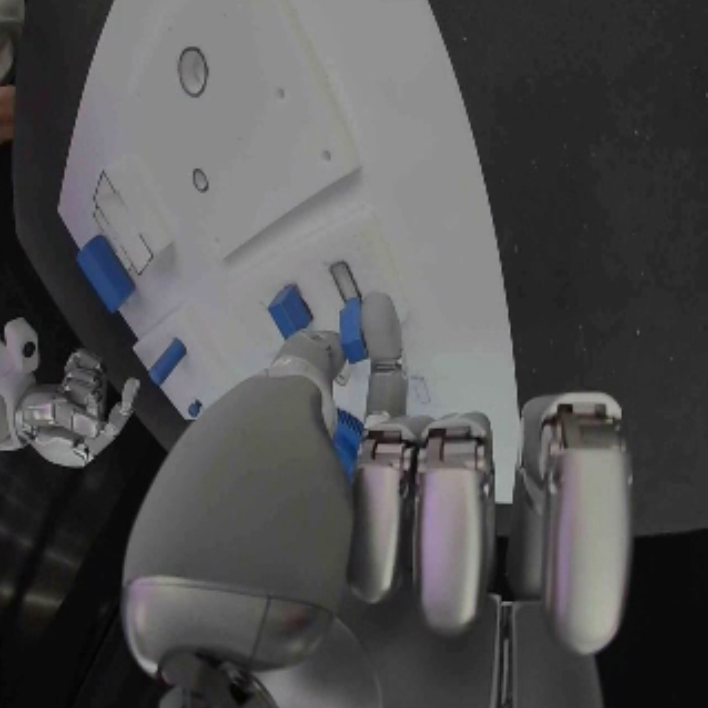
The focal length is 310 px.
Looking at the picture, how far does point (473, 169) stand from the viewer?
0.11 meters

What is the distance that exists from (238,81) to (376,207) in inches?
3.18

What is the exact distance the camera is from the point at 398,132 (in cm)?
11.2

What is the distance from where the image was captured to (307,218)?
0.15 metres

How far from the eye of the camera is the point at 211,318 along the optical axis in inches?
8.90

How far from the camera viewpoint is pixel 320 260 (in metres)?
0.15

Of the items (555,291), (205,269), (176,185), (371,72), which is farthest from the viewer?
(205,269)

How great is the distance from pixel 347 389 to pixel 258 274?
90 mm

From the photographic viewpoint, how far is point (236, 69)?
0.352ft

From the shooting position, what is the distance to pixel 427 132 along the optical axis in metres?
0.11

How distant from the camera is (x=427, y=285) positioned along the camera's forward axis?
0.15 metres

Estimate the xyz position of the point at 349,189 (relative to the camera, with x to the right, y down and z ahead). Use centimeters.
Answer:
(-0.2, -6.3, 13.3)

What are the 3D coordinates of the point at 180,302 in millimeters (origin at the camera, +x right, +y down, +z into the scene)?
(-150, -38, 230)

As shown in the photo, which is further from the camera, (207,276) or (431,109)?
(207,276)

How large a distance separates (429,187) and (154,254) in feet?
0.60

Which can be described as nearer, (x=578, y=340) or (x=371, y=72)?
(x=371, y=72)

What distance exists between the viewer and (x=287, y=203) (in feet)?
0.46

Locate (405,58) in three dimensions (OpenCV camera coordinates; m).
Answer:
(0.021, -0.093, 0.095)

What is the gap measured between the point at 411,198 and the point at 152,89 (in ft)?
0.50

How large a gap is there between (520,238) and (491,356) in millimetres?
54

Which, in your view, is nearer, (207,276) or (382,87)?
(382,87)

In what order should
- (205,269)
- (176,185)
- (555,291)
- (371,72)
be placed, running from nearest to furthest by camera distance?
1. (371,72)
2. (555,291)
3. (176,185)
4. (205,269)

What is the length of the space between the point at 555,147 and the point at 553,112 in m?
0.01
